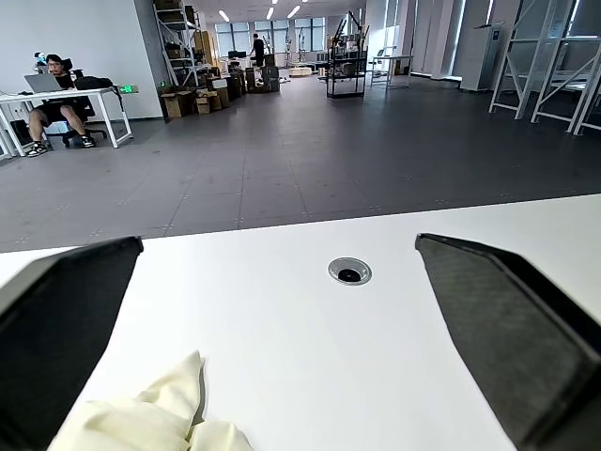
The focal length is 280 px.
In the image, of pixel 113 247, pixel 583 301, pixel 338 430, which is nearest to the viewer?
pixel 113 247

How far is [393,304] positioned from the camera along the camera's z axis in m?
0.36

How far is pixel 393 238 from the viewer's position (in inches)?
19.12

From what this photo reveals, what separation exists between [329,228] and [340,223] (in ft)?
0.09

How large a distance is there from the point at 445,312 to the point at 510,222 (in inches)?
21.27

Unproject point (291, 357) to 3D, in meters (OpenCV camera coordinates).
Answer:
(-0.009, 0.126, 0.300)

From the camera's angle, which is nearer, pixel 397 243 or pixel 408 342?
pixel 408 342

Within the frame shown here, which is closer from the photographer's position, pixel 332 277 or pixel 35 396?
pixel 35 396

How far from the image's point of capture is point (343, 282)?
39.8 cm

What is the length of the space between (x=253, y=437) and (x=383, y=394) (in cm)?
12.1

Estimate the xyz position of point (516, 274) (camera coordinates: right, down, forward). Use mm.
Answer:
(44, 7, 58)

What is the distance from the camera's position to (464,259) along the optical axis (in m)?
0.07

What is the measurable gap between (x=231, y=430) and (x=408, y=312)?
0.23 metres

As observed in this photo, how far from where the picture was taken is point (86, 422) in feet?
0.81

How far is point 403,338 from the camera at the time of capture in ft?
1.03

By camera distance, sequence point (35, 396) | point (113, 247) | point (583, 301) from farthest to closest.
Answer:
1. point (583, 301)
2. point (113, 247)
3. point (35, 396)

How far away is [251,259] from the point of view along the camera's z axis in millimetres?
453

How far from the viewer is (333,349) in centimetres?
30.5

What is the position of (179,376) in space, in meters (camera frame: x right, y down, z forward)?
(-0.121, 0.139, 0.287)

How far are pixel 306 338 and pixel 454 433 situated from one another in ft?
0.51

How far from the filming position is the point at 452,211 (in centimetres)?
54.0

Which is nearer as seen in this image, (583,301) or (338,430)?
(338,430)

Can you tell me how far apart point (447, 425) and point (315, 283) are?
0.21m
